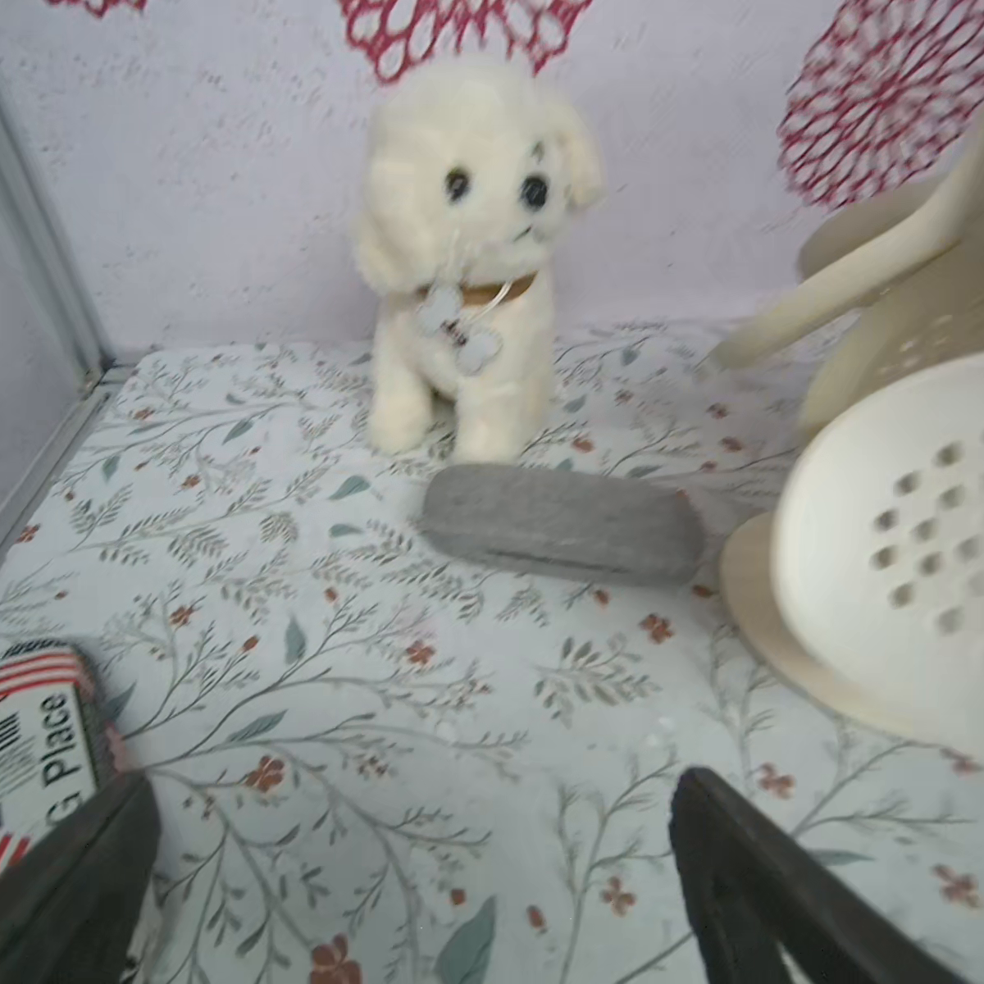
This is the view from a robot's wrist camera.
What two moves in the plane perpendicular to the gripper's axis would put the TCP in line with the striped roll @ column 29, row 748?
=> 0.157 m left; 0.097 m down.
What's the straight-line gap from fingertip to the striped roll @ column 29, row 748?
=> Roughly 0.205 m.
